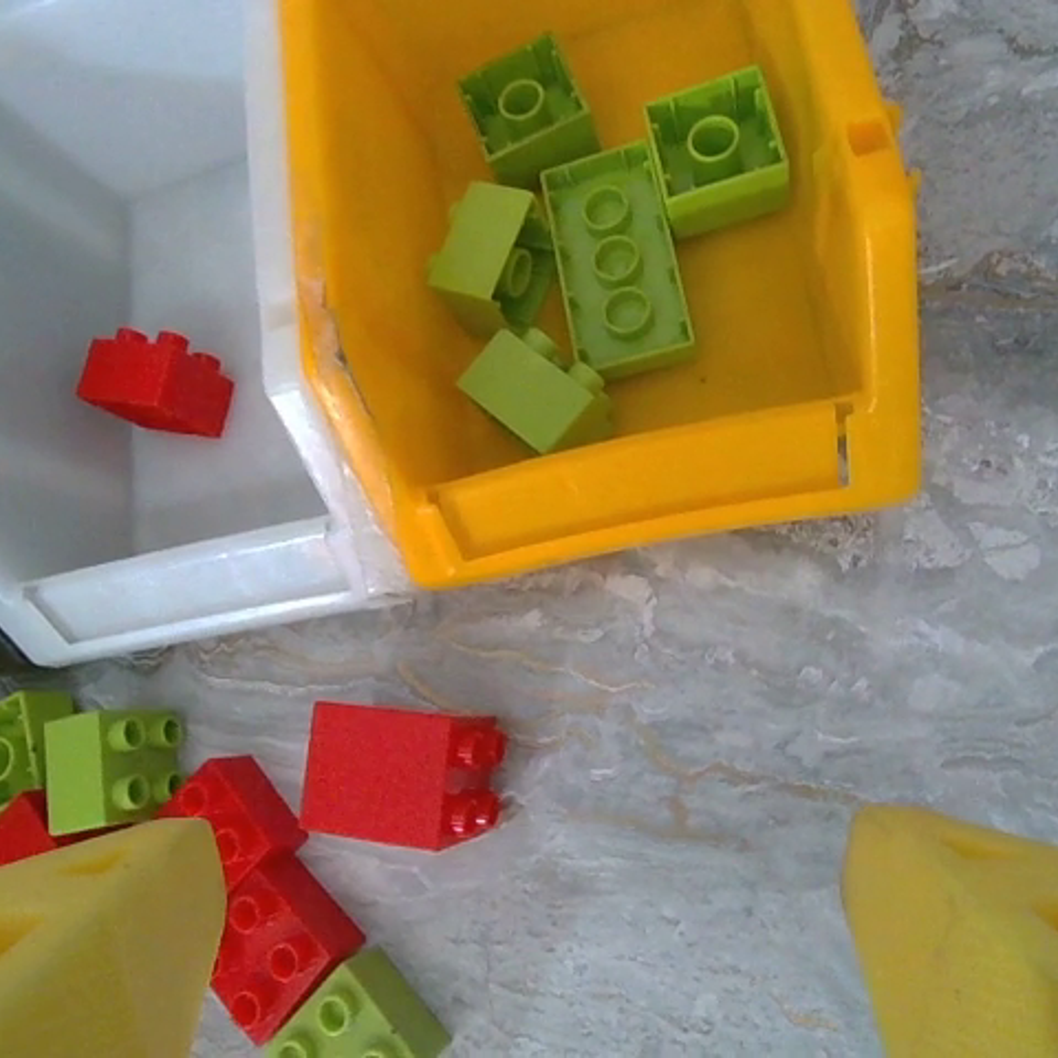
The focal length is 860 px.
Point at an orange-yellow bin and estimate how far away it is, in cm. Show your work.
Location: (787, 424)
Edges: (300, 297), (914, 259)
Size in the image = √((914 - 300)² + (297 - 259)²) = 615 px
Actual size ≈ 12.2 cm
Distance from the camera = focal length × actual size / size in the image = 860 × 12.2 / 615 = 17.1 cm
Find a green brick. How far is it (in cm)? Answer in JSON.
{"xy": [111, 761], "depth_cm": 23.7}
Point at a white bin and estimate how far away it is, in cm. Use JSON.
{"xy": [76, 175], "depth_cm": 28.8}
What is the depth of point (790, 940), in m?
0.20
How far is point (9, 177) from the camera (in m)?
0.26
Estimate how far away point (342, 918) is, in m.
0.23
